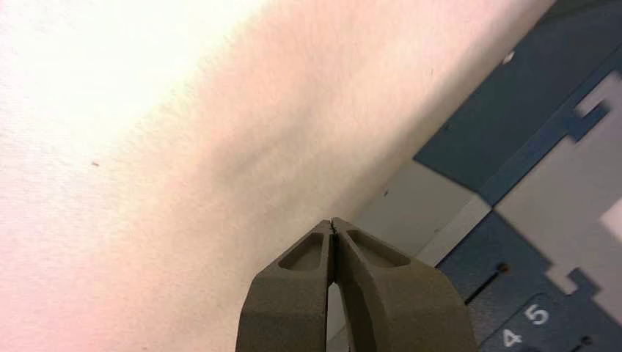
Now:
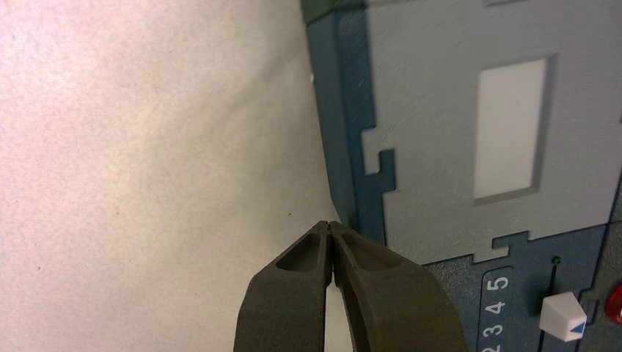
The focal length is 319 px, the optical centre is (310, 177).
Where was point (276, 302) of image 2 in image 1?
on the gripper
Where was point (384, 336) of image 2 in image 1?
on the gripper
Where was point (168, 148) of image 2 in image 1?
hidden
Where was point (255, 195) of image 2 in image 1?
hidden
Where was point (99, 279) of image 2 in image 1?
out of view
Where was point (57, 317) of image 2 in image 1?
out of view
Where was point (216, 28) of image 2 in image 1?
[361, 159]
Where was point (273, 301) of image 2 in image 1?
on the gripper
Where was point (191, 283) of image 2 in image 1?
out of view
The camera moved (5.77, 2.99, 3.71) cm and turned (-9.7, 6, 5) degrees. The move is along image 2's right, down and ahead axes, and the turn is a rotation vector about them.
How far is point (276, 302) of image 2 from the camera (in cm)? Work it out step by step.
In image 1: it moves with the camera, so can't triangulate
Depth: about 7.3 cm
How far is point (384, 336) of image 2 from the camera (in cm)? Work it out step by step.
In image 1: it moves with the camera, so can't triangulate
Depth: about 7.1 cm
